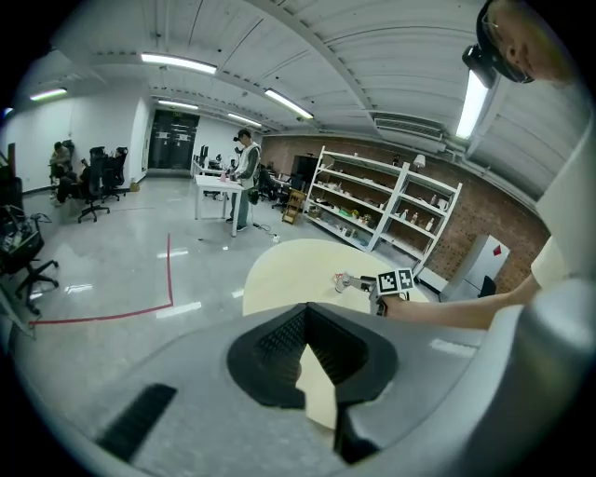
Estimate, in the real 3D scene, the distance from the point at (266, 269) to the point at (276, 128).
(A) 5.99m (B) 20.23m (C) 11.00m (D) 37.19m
(A) 5.99m
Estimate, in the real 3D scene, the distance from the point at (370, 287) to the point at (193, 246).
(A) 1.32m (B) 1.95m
(B) 1.95m
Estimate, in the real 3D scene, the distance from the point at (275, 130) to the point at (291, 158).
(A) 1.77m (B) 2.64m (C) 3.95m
(A) 1.77m
